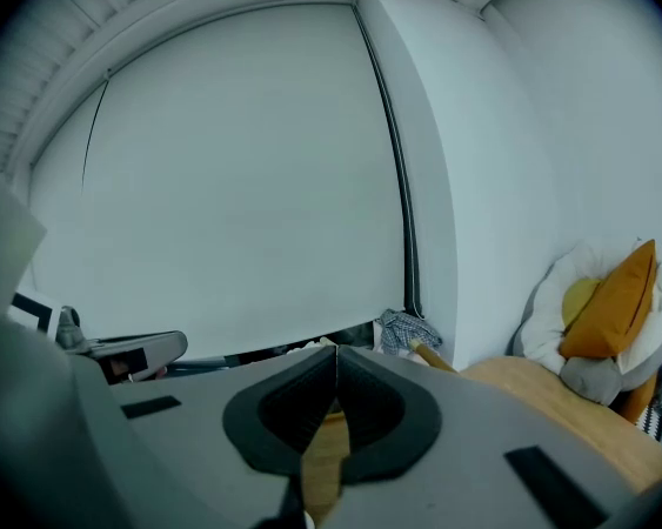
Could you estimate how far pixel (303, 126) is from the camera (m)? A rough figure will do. 0.59 m
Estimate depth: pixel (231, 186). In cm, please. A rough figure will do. 59 cm
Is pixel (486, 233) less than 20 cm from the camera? no
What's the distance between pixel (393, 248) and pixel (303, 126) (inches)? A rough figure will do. 25 in
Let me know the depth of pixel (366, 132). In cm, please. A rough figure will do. 63 cm
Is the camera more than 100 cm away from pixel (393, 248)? no
